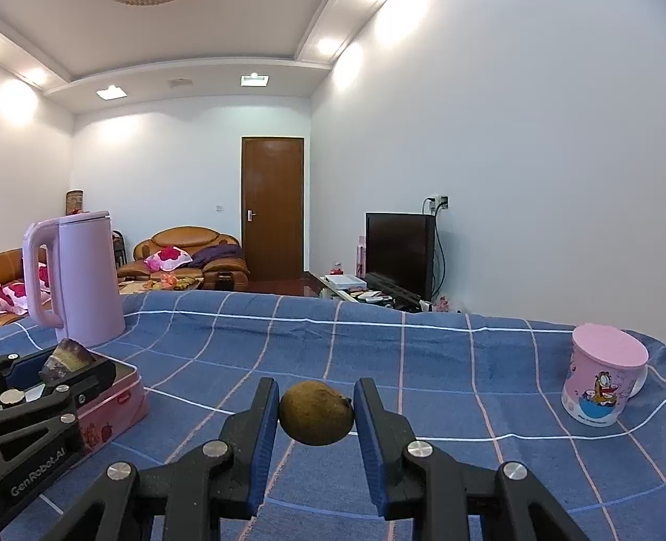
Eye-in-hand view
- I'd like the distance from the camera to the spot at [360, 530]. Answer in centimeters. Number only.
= 15.2
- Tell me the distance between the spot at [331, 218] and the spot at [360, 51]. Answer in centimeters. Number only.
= 184.2
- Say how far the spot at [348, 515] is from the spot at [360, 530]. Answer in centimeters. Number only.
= 1.6
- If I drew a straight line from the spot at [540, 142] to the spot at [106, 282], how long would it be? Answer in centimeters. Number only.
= 141.9
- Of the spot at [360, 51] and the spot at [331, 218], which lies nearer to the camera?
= spot at [360, 51]
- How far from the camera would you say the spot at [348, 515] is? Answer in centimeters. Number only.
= 16.6
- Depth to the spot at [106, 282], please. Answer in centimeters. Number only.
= 43.3
